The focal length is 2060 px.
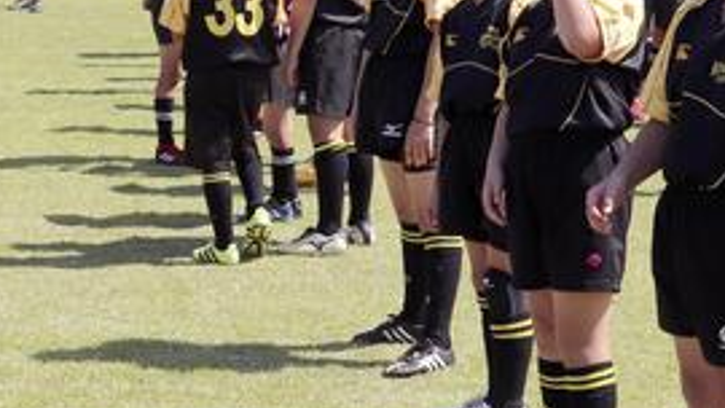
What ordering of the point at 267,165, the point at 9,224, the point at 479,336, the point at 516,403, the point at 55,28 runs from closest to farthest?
the point at 516,403 < the point at 479,336 < the point at 9,224 < the point at 267,165 < the point at 55,28

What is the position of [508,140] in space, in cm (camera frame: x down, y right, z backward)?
(-20, 45, -646)

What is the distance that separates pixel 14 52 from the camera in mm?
20144

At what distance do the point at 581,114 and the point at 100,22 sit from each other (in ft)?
56.8

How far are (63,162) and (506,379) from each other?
7046mm

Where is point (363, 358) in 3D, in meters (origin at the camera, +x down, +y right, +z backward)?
(0.65, 0.00, -8.78)

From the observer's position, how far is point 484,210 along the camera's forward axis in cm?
695

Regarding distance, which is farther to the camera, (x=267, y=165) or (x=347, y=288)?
(x=267, y=165)

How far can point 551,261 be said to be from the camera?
6327 mm

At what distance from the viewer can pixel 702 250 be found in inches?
222

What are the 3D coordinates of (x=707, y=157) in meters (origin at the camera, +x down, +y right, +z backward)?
(-0.13, 0.91, -5.59)

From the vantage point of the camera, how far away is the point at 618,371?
8529mm

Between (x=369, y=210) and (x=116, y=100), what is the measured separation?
5.98 m

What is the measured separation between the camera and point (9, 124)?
1546 centimetres

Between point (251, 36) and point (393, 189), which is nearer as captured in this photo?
point (393, 189)

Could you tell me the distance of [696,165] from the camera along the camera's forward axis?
18.4 feet

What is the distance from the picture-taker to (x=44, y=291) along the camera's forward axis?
9.94 m

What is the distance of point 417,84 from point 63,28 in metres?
14.4

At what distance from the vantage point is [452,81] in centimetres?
729

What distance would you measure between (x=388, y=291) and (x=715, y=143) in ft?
14.8

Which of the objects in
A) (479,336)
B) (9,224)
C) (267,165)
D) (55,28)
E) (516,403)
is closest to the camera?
(516,403)

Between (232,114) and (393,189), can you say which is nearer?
(393,189)

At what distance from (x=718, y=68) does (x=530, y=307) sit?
1.55m
